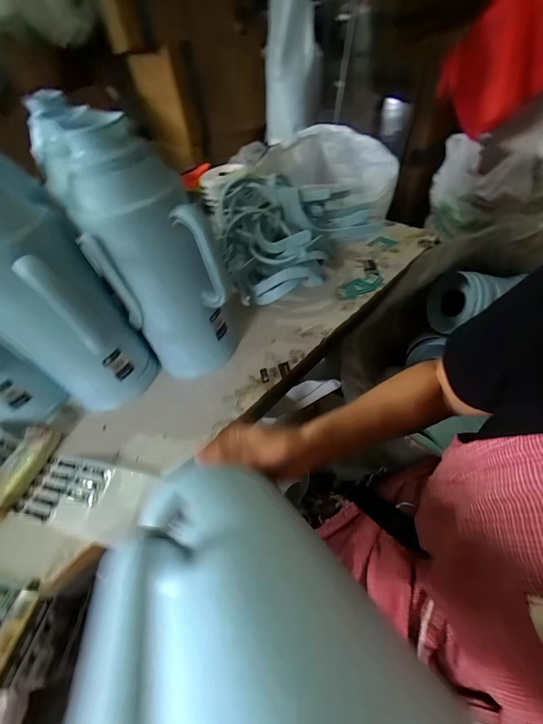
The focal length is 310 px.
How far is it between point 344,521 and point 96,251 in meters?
0.487

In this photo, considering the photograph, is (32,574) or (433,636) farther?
(32,574)

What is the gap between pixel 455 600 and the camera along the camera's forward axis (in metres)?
0.251

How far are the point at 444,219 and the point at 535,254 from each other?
0.914 meters

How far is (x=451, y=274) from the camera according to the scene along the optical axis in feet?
2.344

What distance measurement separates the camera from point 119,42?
1839 millimetres

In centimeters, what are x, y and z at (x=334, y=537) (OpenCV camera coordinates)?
(8.6, 24.0, 41.8)

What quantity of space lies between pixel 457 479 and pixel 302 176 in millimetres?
1078

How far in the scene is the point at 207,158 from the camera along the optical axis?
216.1cm

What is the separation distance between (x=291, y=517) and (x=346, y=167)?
3.520 ft

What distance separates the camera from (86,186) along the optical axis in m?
0.348

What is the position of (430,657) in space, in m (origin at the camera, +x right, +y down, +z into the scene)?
(0.159, 0.294, 0.305)

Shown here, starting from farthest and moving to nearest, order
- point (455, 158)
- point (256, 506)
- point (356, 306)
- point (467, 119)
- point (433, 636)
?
point (455, 158)
point (467, 119)
point (356, 306)
point (433, 636)
point (256, 506)

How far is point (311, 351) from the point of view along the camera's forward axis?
569mm

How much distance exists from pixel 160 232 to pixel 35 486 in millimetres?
435

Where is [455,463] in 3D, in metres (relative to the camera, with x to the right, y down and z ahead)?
(0.156, 0.086, 0.259)

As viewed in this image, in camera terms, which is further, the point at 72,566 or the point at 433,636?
the point at 72,566

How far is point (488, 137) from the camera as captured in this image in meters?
1.205

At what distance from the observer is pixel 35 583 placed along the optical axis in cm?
39.4

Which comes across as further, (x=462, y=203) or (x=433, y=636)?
(x=462, y=203)

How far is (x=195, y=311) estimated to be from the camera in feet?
1.612

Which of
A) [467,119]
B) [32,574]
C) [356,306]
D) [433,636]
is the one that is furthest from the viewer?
[467,119]

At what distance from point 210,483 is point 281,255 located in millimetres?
464
